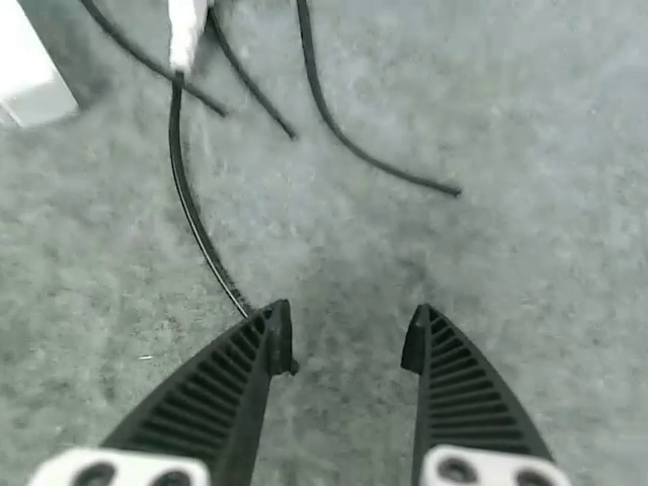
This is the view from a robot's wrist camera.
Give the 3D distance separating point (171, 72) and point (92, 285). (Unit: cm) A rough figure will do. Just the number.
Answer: 9
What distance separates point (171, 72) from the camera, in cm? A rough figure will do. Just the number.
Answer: 19
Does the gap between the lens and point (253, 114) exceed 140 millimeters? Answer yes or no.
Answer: yes
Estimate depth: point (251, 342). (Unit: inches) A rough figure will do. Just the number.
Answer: 4
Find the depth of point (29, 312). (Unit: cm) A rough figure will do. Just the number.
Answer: 16
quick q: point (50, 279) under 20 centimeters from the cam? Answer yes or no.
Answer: yes
